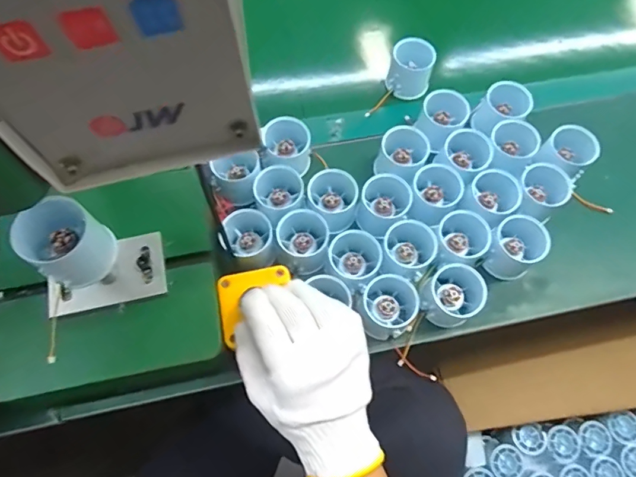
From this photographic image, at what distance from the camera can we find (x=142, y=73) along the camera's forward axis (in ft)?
0.475

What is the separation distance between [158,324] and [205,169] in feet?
0.562

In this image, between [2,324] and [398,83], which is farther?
[398,83]

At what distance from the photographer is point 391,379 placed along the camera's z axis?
0.450m

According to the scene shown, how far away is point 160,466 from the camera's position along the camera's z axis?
585mm

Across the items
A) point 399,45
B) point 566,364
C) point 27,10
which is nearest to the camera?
point 27,10

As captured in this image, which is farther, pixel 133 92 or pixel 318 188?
pixel 318 188

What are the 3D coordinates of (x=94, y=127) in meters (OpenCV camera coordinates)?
(-0.079, -0.039, 0.162)

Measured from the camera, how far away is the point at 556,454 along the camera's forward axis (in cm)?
76.9

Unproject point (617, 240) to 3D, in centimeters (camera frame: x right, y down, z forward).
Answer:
(33.5, 0.2, 51.4)

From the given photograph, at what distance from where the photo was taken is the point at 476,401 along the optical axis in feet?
2.407

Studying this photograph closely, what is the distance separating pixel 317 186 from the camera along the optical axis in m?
0.507

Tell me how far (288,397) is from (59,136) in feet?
0.852

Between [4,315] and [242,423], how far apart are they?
0.308m

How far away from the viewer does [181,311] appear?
408mm

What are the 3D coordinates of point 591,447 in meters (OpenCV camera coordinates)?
(0.461, 0.352, 0.773)

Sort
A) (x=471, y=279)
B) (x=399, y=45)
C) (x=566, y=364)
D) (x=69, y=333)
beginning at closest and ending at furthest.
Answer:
(x=69, y=333) < (x=471, y=279) < (x=399, y=45) < (x=566, y=364)

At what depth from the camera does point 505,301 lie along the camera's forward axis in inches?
18.99

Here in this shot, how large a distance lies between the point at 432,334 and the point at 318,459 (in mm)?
170

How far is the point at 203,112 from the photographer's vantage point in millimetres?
169

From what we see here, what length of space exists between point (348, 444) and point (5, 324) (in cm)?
31.7

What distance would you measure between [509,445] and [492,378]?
122 mm
